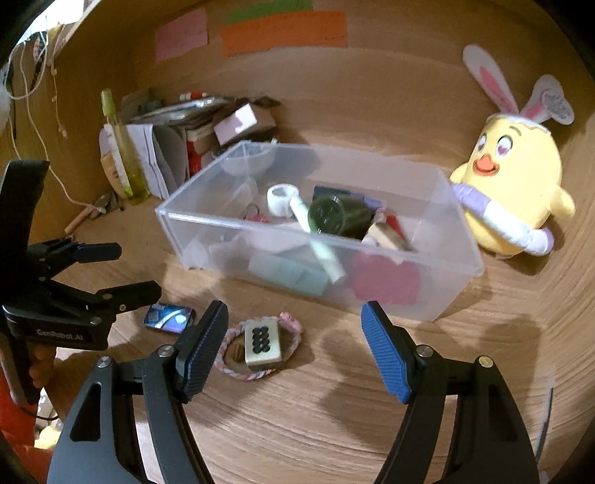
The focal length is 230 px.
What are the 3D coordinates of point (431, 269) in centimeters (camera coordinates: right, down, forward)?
(8.8, 1.4, 12.7)

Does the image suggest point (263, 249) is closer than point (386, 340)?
No

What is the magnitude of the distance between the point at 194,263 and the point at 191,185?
0.078 meters

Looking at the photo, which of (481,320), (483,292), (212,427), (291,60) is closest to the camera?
(212,427)

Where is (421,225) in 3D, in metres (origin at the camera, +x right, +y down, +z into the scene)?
(0.163, -0.028, 0.260)

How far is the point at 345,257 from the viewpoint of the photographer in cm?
14.4

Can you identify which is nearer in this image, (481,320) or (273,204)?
(481,320)

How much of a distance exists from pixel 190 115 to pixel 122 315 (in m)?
0.266

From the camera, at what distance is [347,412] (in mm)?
124

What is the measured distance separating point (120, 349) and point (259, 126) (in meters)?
0.332

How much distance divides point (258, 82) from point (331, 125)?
14.4 centimetres

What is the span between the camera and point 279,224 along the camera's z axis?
0.872ft

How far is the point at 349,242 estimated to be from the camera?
137 millimetres

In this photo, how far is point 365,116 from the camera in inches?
11.48

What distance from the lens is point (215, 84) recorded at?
32.3 cm

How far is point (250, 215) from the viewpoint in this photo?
286mm

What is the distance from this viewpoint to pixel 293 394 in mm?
137

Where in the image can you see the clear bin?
(443, 294)
